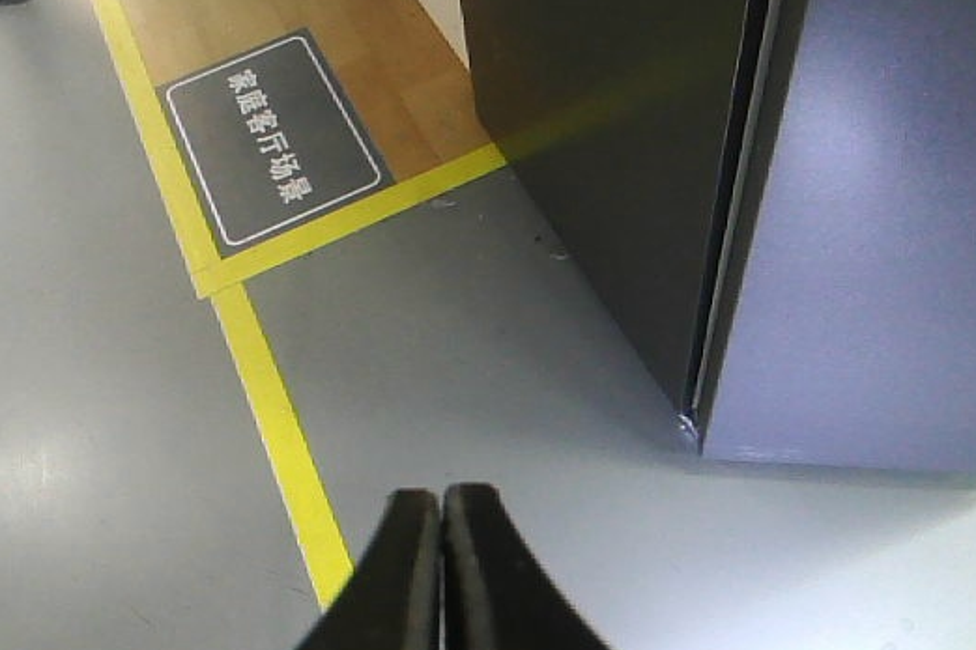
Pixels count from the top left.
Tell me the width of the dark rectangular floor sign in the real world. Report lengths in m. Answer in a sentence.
I'd estimate 0.287 metres.
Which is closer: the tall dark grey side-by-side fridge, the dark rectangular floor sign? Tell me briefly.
The tall dark grey side-by-side fridge, it seems.
